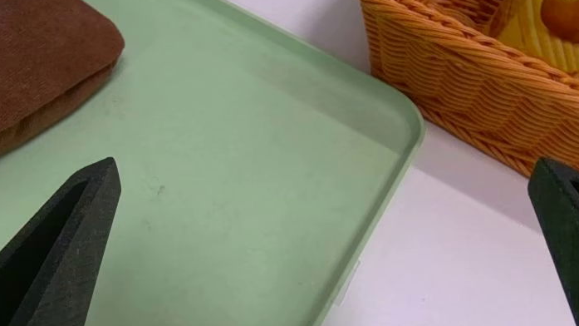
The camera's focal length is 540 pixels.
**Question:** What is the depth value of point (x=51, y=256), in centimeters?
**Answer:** 8 cm.

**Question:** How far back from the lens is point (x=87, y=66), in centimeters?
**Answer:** 29 cm.

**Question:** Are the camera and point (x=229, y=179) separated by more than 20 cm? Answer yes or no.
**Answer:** Yes.

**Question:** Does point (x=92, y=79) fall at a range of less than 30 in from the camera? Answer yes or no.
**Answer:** Yes.

